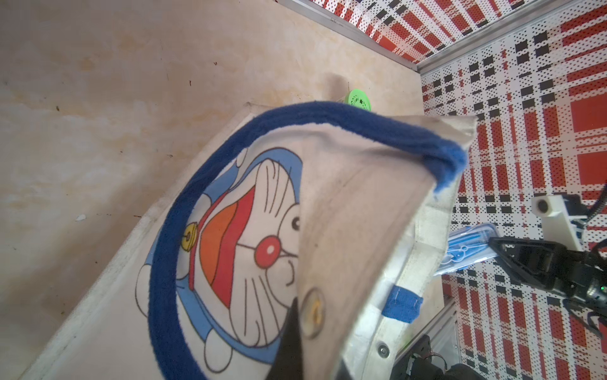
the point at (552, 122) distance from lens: 52.2 cm.
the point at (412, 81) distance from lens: 67.5 cm.
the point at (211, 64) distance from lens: 30.6 cm.
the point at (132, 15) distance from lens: 25.6 cm.
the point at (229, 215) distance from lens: 14.6 cm.
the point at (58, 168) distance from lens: 21.0 cm.
